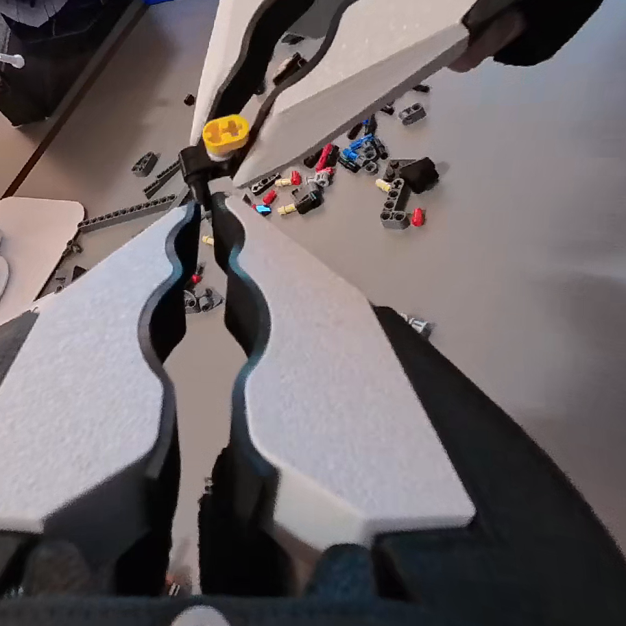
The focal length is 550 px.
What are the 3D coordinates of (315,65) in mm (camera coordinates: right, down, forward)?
(0, -58, 126)

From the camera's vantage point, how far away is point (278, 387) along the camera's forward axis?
82 millimetres

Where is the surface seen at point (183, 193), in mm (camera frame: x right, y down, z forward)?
(-103, -93, 409)

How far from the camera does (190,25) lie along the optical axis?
0.562 meters

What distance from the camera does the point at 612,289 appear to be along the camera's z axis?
27.5 cm

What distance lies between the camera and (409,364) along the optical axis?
0.090m

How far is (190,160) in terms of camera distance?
5.35 inches

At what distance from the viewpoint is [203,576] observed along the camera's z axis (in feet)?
0.873

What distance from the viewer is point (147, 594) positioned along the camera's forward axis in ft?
0.874

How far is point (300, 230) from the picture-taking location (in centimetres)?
35.8

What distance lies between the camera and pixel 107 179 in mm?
473

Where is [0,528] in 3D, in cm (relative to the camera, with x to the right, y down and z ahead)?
(-3.6, 2.4, 5.9)
